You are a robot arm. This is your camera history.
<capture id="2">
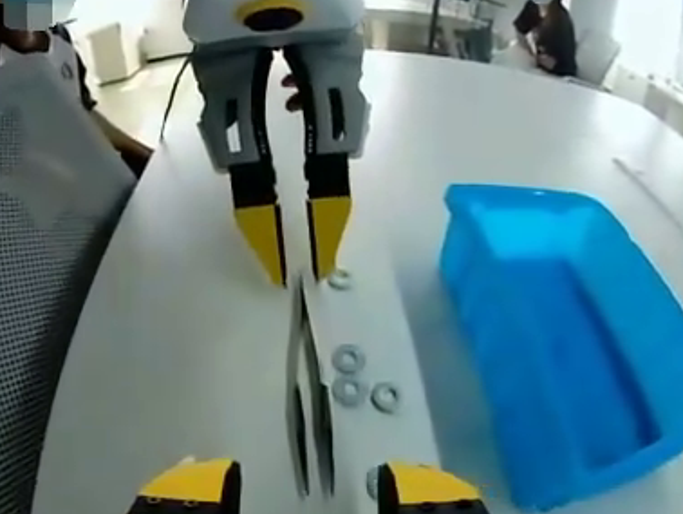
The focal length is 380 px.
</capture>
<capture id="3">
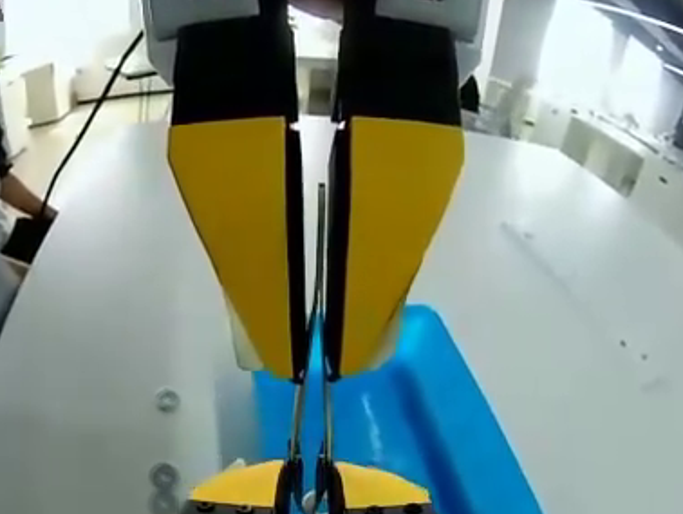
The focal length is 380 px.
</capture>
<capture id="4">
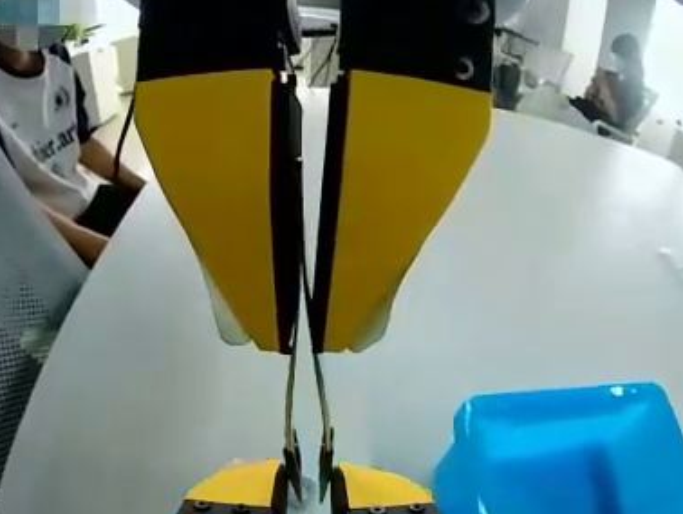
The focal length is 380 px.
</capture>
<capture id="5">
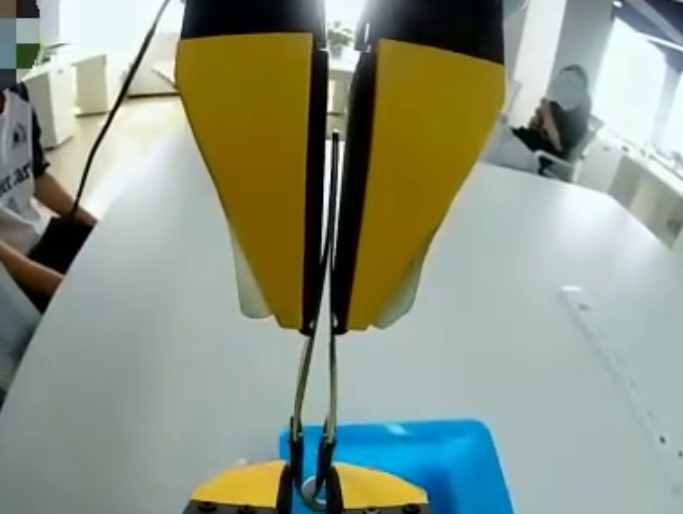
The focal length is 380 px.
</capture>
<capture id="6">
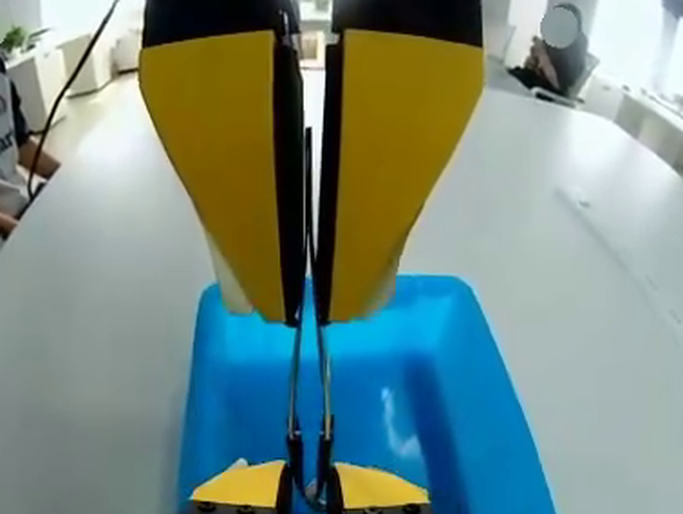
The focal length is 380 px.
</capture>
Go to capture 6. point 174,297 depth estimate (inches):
9
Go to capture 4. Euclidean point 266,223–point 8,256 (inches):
9
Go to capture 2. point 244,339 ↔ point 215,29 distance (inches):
6
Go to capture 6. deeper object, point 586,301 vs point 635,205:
point 635,205
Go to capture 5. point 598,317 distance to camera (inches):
16
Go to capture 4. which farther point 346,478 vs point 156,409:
point 156,409
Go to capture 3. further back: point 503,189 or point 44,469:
point 503,189
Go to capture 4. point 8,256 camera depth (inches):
7
